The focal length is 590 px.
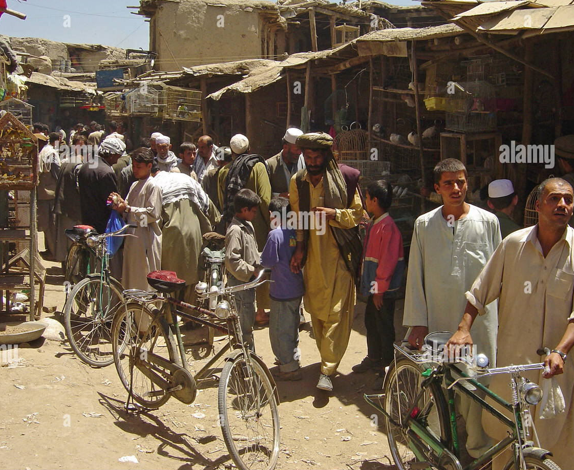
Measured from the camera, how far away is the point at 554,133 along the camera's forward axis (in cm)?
753

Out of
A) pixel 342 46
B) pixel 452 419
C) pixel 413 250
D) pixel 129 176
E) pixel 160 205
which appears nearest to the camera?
pixel 452 419

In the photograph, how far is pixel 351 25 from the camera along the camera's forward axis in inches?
975

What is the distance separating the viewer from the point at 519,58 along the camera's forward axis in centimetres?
628

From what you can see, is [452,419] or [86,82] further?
[86,82]

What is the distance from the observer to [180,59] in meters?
22.7

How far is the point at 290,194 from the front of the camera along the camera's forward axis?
538cm

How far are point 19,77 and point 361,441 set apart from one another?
30.7ft

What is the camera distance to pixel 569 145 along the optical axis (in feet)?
16.2

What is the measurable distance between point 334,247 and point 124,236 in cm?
232

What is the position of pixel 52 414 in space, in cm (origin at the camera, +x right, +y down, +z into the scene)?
(-174, 134, 439)

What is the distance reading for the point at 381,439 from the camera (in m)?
4.58

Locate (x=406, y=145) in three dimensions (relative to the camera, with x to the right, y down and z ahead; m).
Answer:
(1.82, -1.35, 8.91)

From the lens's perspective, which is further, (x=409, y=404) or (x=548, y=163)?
(x=548, y=163)

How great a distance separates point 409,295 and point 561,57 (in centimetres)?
498

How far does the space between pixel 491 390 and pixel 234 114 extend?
540 inches

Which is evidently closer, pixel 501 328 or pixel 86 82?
pixel 501 328

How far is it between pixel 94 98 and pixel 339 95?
16.3 meters

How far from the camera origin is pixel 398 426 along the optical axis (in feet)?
12.4

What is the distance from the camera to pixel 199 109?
1654 centimetres

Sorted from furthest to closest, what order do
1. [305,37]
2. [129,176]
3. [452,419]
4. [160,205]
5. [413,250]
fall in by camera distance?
[305,37] → [129,176] → [160,205] → [413,250] → [452,419]

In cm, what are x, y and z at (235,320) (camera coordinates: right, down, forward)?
(-37, 61, 416)

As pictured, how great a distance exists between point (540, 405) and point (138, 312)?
3084mm
